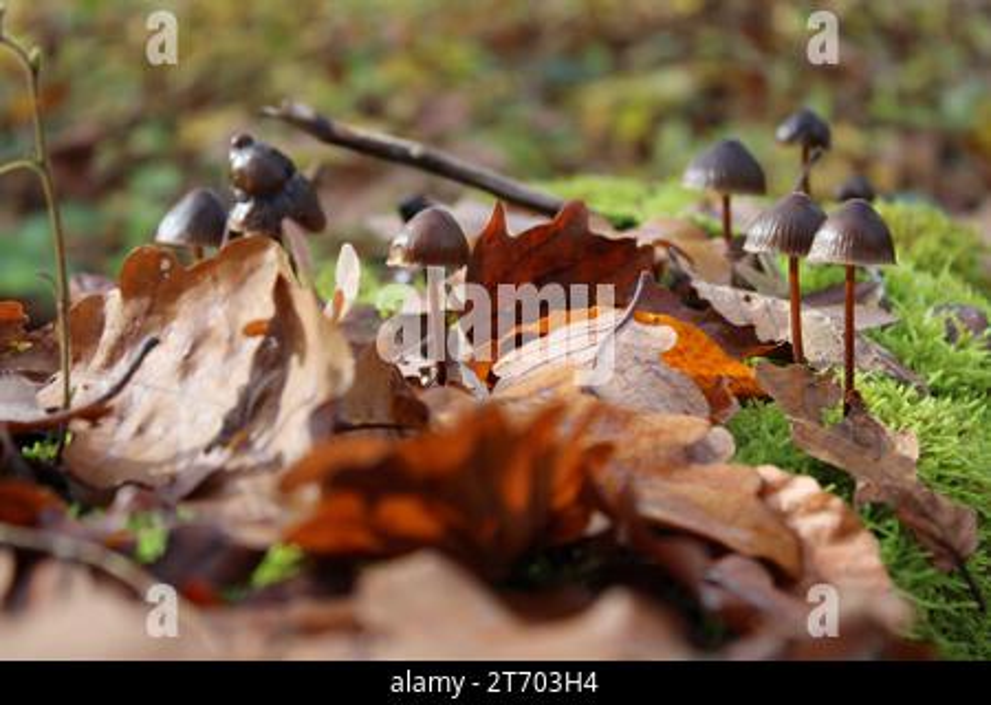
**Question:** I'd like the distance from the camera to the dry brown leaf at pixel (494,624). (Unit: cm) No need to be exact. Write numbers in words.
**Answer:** Twenty-nine centimetres.

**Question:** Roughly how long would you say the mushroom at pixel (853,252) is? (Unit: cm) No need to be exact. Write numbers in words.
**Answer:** Five centimetres.

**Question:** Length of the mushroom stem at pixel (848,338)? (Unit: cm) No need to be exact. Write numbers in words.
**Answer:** Three centimetres.

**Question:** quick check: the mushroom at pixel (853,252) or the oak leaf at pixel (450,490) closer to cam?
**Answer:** The oak leaf.

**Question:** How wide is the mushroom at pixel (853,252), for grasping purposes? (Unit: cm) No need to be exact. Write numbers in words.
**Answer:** Two centimetres.

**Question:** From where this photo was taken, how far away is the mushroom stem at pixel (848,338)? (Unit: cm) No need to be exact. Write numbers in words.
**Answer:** Forty centimetres.

